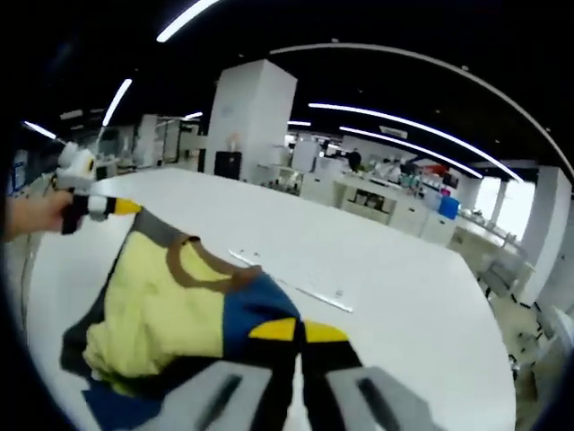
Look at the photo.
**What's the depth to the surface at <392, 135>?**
Depth: 5.236 meters.

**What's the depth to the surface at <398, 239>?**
Depth: 0.680 meters.

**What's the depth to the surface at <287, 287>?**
Depth: 0.344 meters.

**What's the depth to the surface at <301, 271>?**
Depth: 0.397 meters.

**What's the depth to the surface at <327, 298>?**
Depth: 0.331 meters.

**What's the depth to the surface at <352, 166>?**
Depth: 5.016 meters.

